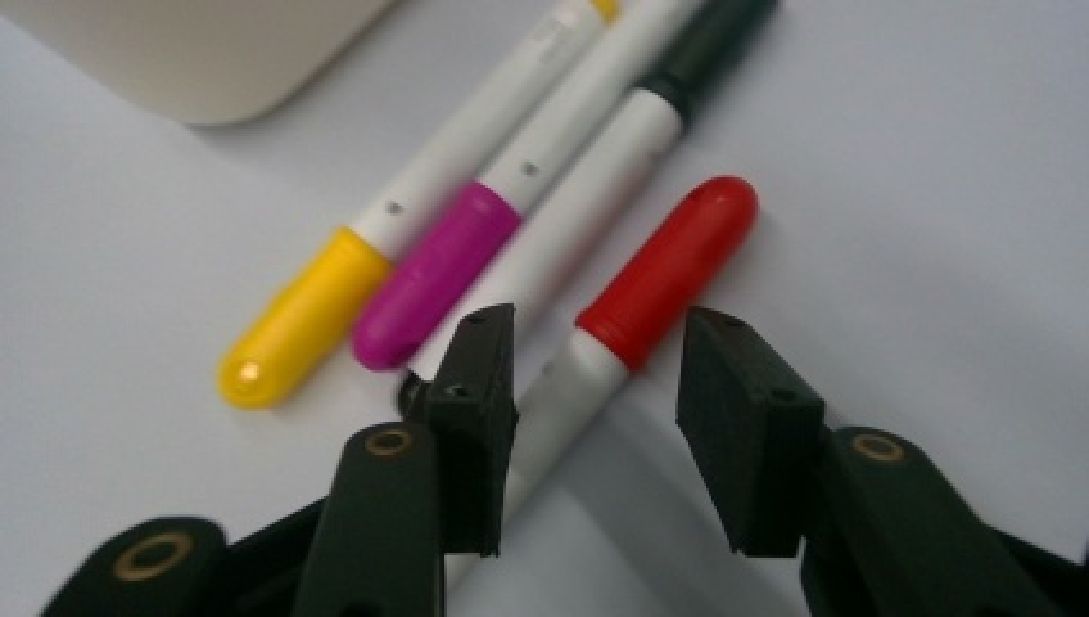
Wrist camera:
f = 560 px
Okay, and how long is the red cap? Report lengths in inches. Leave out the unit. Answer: 1.8
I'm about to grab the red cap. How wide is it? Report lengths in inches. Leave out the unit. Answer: 0.6
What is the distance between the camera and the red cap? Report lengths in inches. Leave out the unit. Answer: 4.5
